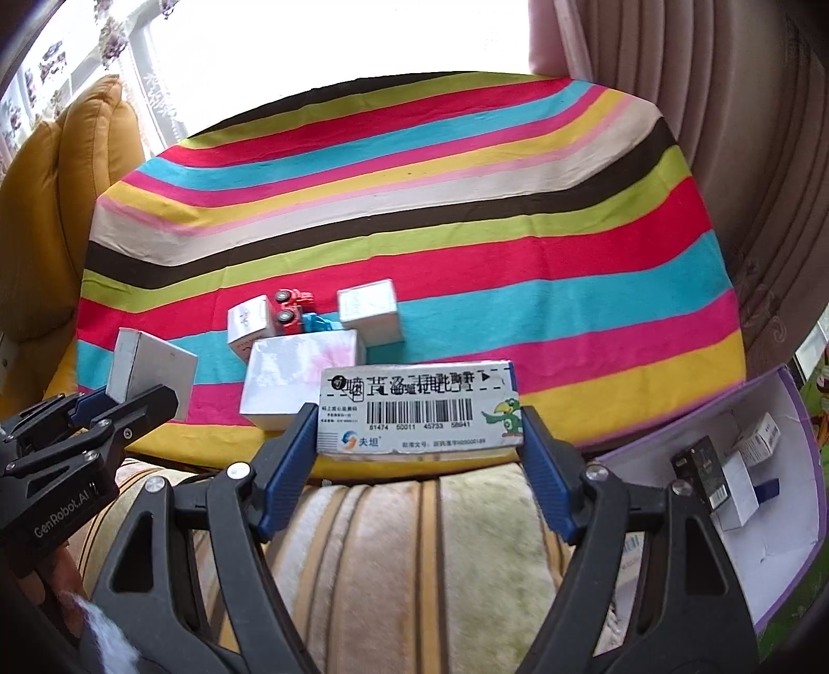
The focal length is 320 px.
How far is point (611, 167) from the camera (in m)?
0.327
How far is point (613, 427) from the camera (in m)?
0.191
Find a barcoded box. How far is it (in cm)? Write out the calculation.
Location: (420, 410)
Opposite edges: (417, 364), (420, 456)
Size in pixels = √((420 - 417)² + (456 - 364)²) = 92 px
Actual size ≈ 3.2 cm
Distance = focal length · actual size / size in pixels = 320 · 3.2 / 92 = 11.1 cm
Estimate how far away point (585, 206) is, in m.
0.341
